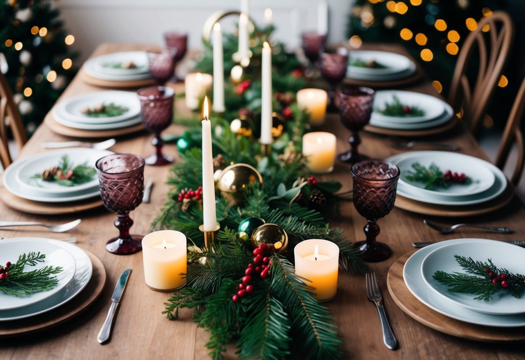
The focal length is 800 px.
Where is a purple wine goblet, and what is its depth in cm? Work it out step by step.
Position in the image: (122, 197)
Edges: (119, 153), (125, 254)
Apparent size = √((125 - 119)² + (254 - 153)²) = 101 px
True size ≈ 19.7 cm
Distance = focal length × true size / apparent size = 800 × 19.7 / 101 = 156.0 cm
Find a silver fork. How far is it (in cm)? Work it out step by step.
Position in the image: (466, 225)
Edges: (423, 222), (511, 230)
Apparent size = √((511 - 423)² + (230 - 222)²) = 88 px
True size ≈ 18.4 cm
Distance = focal length × true size / apparent size = 800 × 18.4 / 88 = 167.3 cm
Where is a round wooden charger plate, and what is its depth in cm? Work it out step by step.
Position in the image: (456, 209)
Edges: (394, 205), (511, 199)
Apparent size = √((511 - 394)² + (205 - 199)²) = 117 px
True size ≈ 25.4 cm
Distance = focal length × true size / apparent size = 800 × 25.4 / 117 = 173.7 cm
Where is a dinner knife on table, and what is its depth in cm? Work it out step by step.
Position in the image: (113, 307)
Edges: (101, 343), (127, 268)
Apparent size = √((127 - 101)² + (343 - 268)²) = 79 px
True size ≈ 14.0 cm
Distance = focal length × true size / apparent size = 800 × 14.0 / 79 = 141.8 cm
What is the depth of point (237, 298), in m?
1.374
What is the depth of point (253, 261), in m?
1.447
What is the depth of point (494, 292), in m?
1.408
